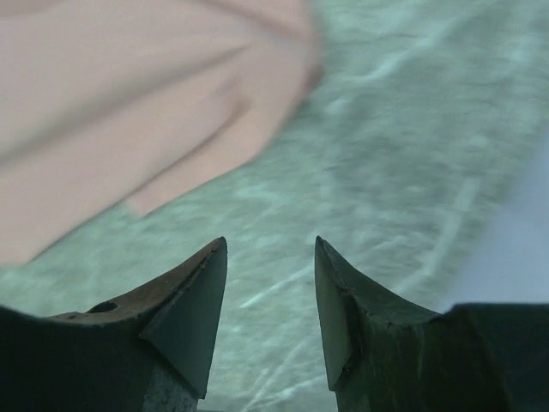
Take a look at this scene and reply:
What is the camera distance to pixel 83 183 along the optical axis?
0.226m

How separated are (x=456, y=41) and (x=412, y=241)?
162 millimetres

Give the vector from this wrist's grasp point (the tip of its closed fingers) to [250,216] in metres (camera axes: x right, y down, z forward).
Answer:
(-0.018, -0.009, 0.111)

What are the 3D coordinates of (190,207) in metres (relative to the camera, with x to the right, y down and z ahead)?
(-0.066, 0.002, 0.248)

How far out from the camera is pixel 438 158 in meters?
0.269

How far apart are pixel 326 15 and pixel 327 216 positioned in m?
0.143

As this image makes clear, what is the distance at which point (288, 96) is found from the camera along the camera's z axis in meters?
0.226

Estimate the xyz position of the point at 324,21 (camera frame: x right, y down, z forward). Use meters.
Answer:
(0.027, -0.115, 0.211)

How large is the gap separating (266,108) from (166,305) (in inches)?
6.85

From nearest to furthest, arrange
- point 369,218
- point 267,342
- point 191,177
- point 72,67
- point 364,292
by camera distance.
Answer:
point 364,292 < point 72,67 < point 191,177 < point 369,218 < point 267,342

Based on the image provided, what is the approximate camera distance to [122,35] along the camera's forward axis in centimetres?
19.3

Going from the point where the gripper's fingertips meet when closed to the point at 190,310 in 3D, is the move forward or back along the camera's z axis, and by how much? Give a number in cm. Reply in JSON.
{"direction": "back", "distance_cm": 5.9}

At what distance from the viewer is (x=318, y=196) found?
0.263 m

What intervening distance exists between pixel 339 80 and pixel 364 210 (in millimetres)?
106

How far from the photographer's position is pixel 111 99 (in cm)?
20.7

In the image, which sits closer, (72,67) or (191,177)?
(72,67)

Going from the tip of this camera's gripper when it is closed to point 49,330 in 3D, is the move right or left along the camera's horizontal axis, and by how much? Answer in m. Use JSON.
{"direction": "left", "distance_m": 0.024}

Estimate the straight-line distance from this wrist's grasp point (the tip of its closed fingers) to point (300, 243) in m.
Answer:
0.132

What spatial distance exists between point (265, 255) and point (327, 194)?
71 millimetres

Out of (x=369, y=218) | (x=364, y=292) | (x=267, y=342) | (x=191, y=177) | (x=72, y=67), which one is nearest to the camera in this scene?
(x=364, y=292)

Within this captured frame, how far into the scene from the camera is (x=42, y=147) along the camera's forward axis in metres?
0.212

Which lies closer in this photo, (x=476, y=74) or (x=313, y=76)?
(x=313, y=76)

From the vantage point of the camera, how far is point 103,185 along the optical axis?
0.751 ft

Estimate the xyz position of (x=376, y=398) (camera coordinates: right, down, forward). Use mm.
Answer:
(17, 36, 61)

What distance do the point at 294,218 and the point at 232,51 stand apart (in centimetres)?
12.8

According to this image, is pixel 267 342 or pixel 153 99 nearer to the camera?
pixel 153 99

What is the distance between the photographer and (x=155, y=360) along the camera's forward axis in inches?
2.66
